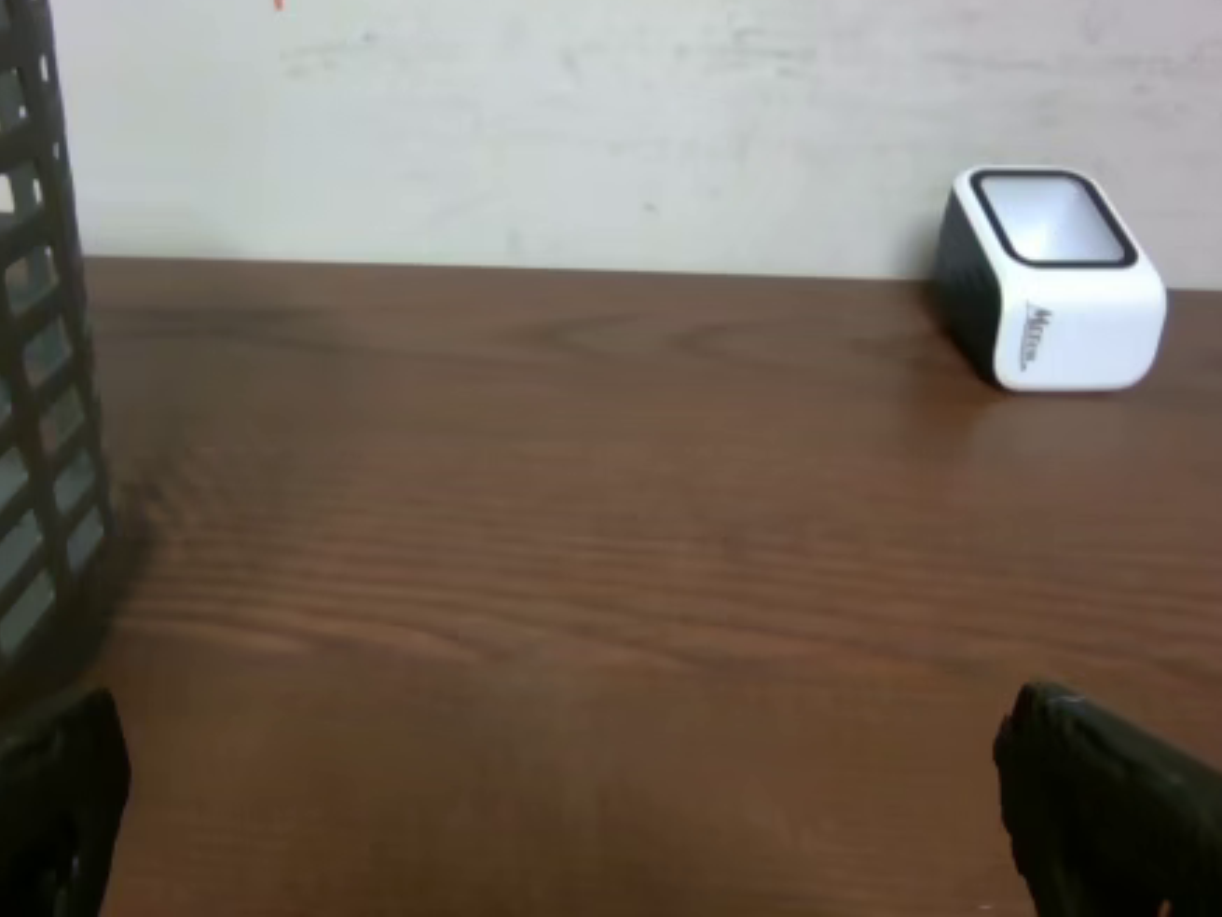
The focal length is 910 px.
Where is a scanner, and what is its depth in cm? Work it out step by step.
Pixel: (1050, 275)
Edge pixels: (929, 279), (1161, 279)
Apparent size = 1161 - 929 = 232 px
Real size ≈ 12.9 cm
Depth = focal length · real size / apparent size = 910 · 12.9 / 232 = 50.6 cm
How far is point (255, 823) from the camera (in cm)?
26.8
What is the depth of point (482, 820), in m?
0.271
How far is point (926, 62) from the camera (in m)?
0.541
